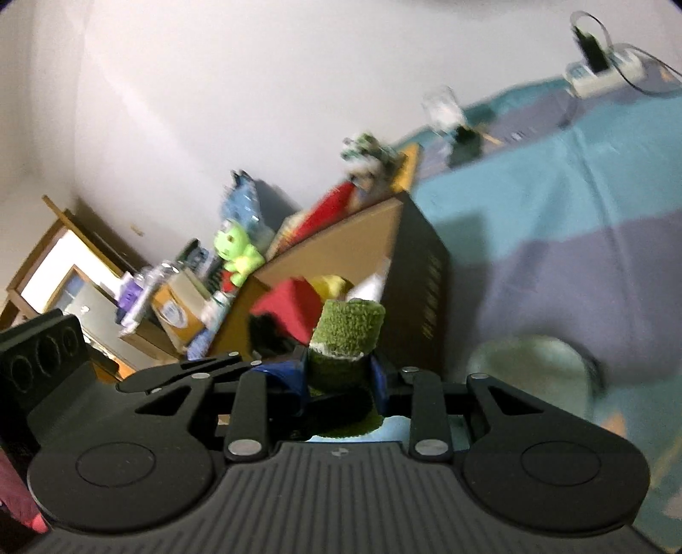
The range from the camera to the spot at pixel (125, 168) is 1163 millimetres.
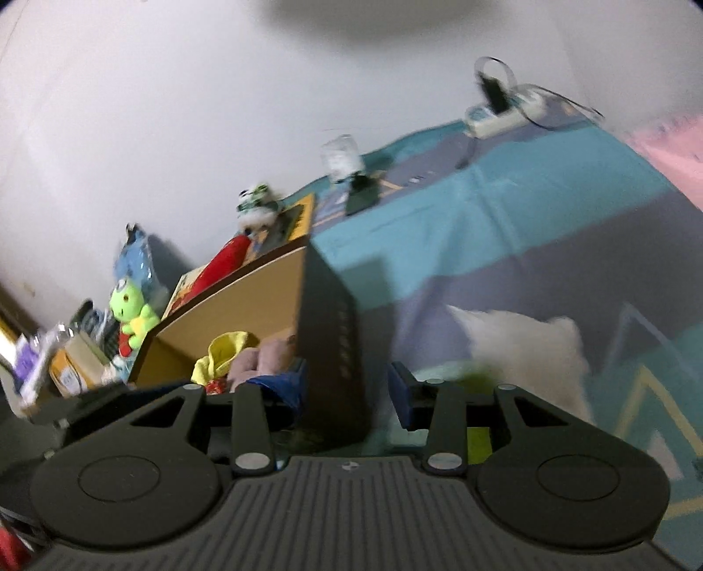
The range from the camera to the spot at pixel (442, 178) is 523 millimetres.
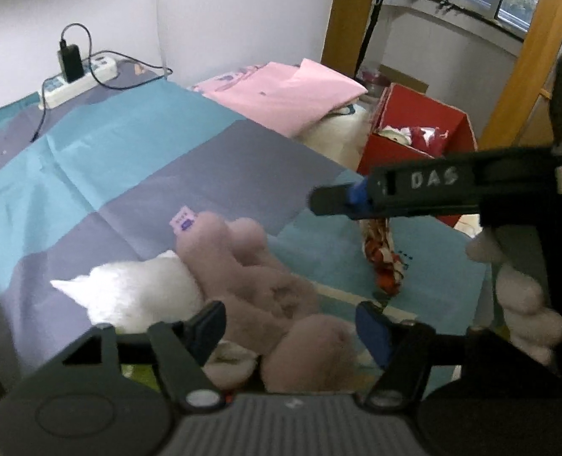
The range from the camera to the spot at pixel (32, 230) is 265 millimetres.
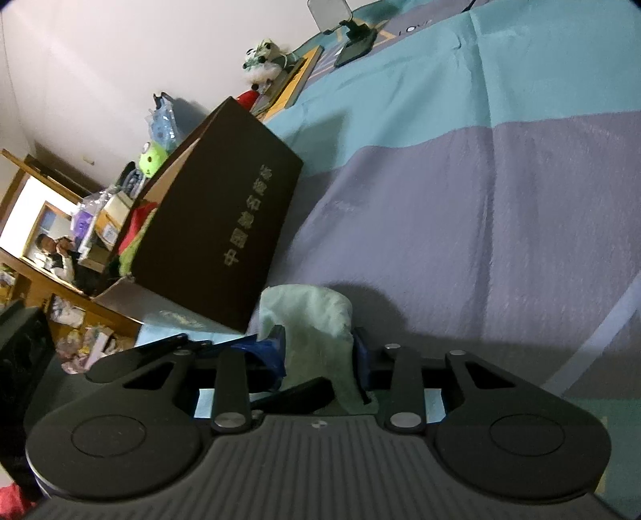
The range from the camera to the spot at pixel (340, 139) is 289 millimetres.
